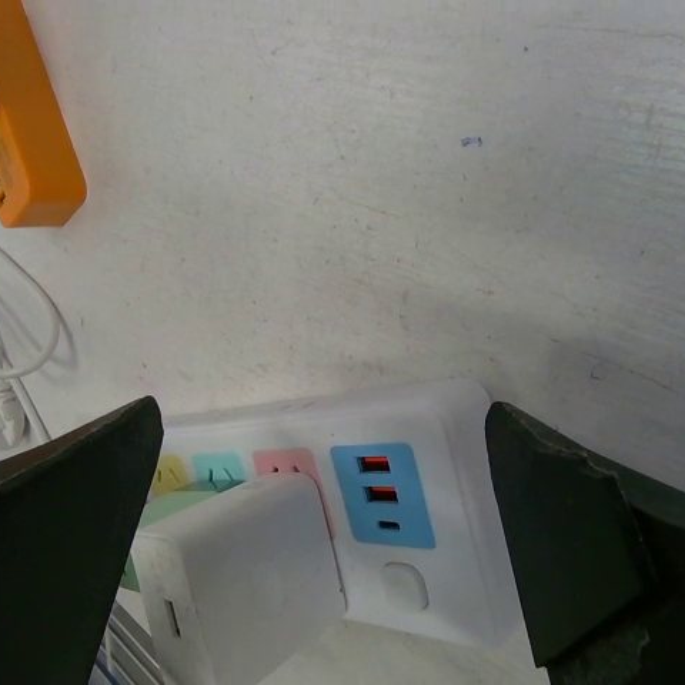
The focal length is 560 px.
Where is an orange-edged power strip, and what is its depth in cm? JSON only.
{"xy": [24, 114], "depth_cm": 29.1}
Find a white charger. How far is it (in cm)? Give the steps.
Position in the image: (244, 577)
Edge pixels: (145, 611), (334, 559)
Size in the image = sqrt((334 - 145)^2 + (611 - 559)^2) = 196 px
True size: about 6.2 cm
Distance = focal length * true size / size in the image = 560 * 6.2 / 196 = 17.7 cm
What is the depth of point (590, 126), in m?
0.146
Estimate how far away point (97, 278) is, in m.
0.321
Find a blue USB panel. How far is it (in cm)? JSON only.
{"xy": [380, 494], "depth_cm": 17.9}
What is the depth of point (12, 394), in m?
0.429
